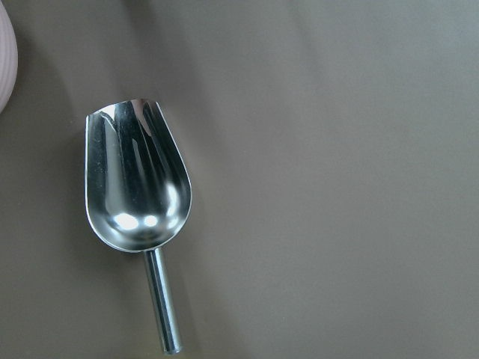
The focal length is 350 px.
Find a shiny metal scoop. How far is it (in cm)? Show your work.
Position in the image: (137, 179)
Opposite edges: (91, 226), (182, 226)
Size in the image = 182 - 91 = 91 px
Real size ≈ 8.2 cm
Distance = focal length * real size / size in the image = 350 * 8.2 / 91 = 31.5 cm
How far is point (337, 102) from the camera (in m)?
0.353
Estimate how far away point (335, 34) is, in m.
0.349
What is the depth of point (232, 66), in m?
0.350
